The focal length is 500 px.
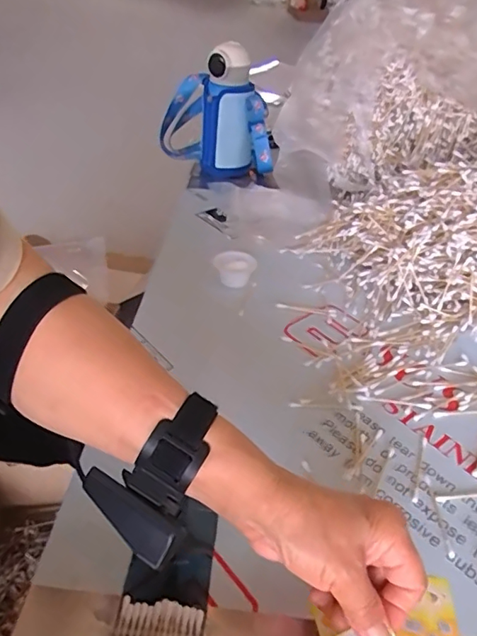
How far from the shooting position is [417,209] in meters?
0.625

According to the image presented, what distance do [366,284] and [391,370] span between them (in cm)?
15.4

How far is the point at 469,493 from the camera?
0.436 meters

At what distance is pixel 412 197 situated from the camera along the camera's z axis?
24.81 inches

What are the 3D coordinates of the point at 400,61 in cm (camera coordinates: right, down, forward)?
(25.7, -40.6, 79.6)

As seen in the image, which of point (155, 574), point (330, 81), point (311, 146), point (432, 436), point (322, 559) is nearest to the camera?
point (322, 559)

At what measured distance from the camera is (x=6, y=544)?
0.813m

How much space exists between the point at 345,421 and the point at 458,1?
2.028 feet

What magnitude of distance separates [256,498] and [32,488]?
2.086ft

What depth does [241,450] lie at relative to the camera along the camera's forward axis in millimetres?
302

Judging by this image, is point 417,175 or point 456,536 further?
point 417,175

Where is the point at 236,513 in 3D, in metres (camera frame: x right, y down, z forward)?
(-0.001, 0.116, 0.300)

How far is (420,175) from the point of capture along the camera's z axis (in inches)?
25.32

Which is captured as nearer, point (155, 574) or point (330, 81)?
point (155, 574)

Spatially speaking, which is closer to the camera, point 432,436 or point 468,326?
point 432,436

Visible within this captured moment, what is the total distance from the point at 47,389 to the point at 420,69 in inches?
29.61

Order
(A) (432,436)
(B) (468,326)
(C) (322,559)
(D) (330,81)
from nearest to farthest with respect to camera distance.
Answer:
1. (C) (322,559)
2. (A) (432,436)
3. (B) (468,326)
4. (D) (330,81)

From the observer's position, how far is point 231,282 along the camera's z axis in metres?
0.647

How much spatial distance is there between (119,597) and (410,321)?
0.428m

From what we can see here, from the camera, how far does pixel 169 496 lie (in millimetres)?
310

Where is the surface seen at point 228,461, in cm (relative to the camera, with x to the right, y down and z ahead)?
(-0.6, 8.5, 29.8)

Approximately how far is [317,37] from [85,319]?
31.84 inches

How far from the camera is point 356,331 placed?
59.8 centimetres
